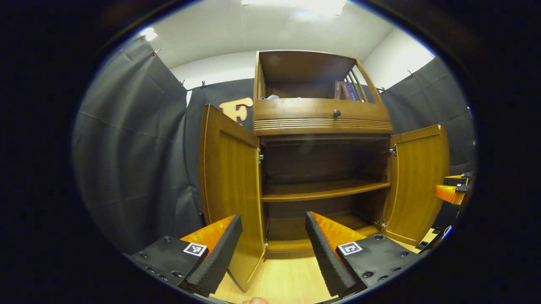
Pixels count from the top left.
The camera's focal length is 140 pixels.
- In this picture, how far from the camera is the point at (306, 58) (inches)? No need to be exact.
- 22 in.
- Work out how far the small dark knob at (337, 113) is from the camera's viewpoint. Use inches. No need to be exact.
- 15 in.
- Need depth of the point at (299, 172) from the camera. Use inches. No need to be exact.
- 28 in.
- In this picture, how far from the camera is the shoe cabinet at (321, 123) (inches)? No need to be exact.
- 16 in.
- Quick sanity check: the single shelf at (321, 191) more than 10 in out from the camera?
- Yep.
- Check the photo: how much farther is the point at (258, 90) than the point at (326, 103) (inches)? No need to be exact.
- 4 in.
